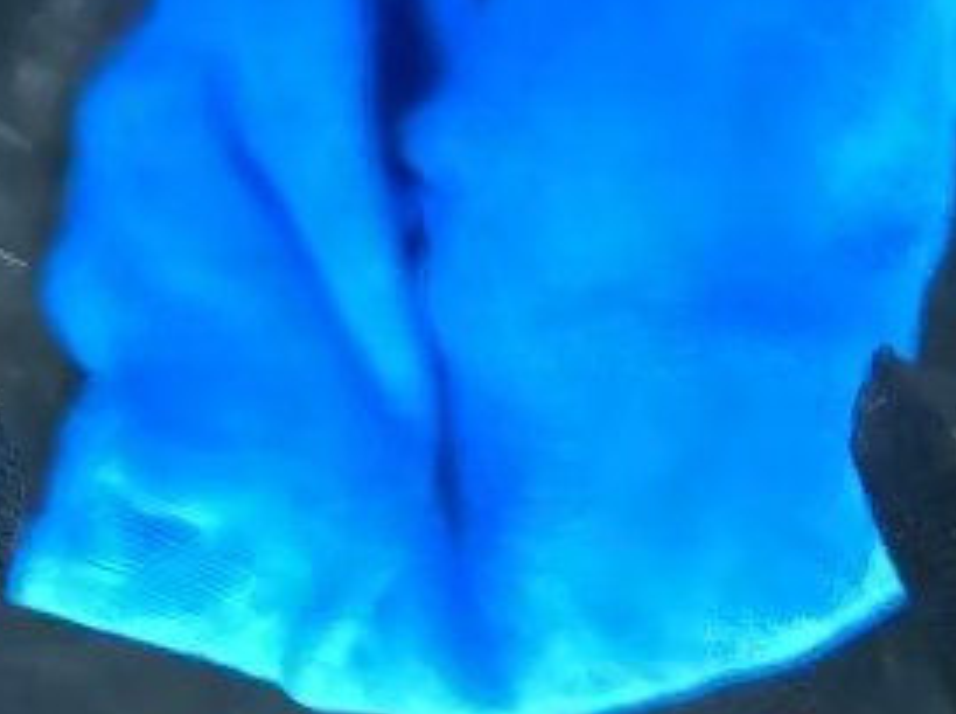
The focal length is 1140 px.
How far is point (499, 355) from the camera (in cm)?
14.7
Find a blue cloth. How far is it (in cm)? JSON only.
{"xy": [544, 85], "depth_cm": 13.6}
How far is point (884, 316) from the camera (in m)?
0.149
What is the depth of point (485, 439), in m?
0.154
